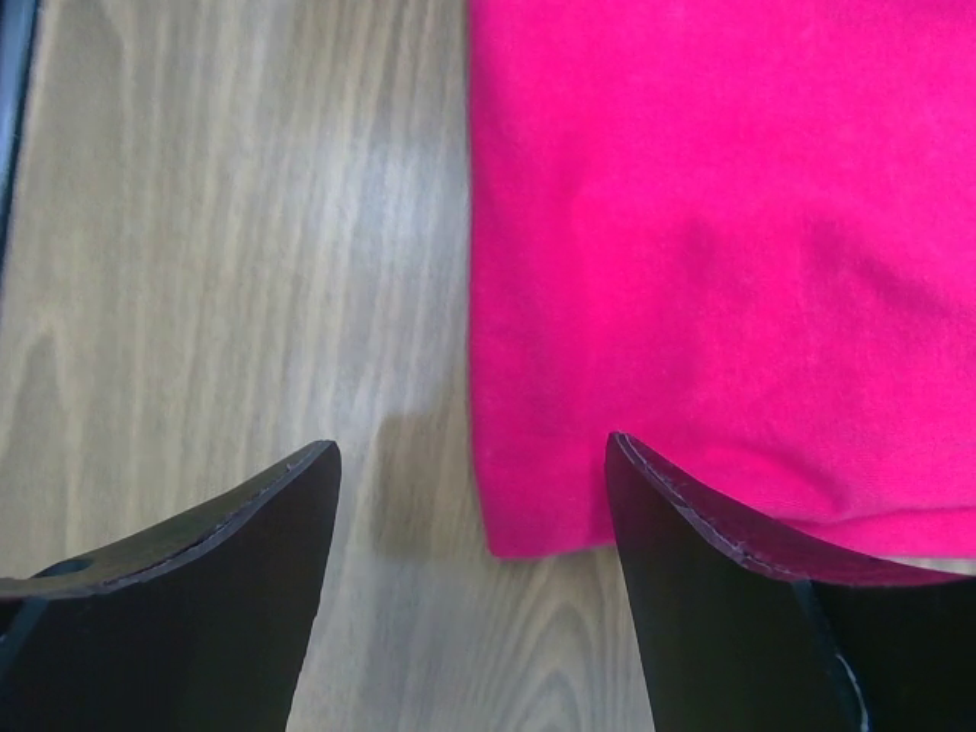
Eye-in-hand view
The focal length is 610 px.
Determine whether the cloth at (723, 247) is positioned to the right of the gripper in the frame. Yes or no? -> Yes
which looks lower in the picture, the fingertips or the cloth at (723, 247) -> The fingertips
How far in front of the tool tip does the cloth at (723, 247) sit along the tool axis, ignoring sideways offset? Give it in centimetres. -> 4.5
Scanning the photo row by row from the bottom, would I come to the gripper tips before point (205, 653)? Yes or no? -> No
